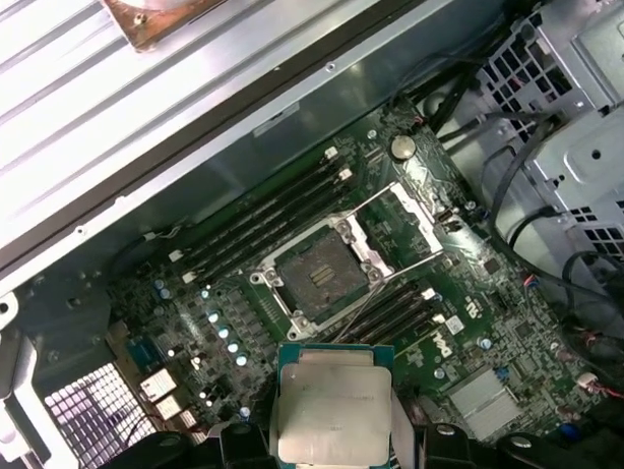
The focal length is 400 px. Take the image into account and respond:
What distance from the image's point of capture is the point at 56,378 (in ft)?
0.73

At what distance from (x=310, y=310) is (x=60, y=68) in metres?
0.31

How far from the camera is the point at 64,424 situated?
0.34 metres

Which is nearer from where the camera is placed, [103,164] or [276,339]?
[276,339]

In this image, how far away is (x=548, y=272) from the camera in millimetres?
346

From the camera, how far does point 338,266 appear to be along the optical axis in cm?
32.9

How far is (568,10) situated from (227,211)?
277mm

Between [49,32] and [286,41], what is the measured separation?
0.21 m

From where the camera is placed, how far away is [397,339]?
0.33 meters

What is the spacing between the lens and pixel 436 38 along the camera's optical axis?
0.879ft

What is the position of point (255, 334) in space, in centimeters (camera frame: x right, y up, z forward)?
(-4.6, -8.1, 32.6)

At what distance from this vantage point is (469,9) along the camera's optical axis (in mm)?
256

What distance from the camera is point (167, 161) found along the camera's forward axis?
0.18 m

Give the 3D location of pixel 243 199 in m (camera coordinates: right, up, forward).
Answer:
(-0.057, 0.028, 0.334)

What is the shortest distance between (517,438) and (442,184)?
256 mm

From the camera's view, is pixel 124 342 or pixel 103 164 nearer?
pixel 124 342

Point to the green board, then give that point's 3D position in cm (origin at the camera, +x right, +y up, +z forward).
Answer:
(450, 297), at (11.5, -5.2, 33.1)

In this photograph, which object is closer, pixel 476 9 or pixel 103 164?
pixel 476 9
